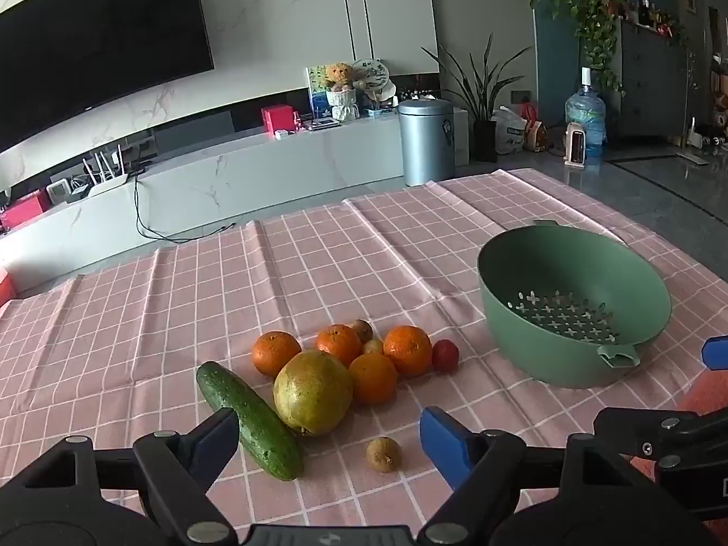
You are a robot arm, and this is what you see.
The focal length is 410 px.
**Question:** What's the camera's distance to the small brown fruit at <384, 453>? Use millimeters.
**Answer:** The camera is 287 millimeters from the small brown fruit at <384, 453>.

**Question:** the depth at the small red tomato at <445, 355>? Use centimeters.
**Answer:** It's roughly 36 centimeters from the lens.

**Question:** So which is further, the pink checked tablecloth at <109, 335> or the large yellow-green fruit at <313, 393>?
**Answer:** the pink checked tablecloth

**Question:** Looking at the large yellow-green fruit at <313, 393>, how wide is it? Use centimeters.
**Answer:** I'd estimate 6 centimeters.

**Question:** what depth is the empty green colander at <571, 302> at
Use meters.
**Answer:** That's 0.41 meters.

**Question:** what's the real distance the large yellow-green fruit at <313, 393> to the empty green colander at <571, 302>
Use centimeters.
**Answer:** 32 centimeters

